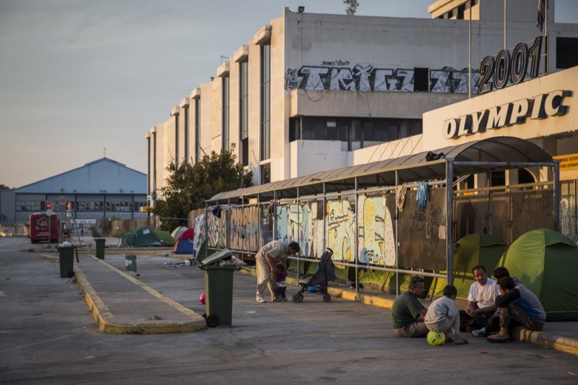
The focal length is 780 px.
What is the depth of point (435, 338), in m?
10.938
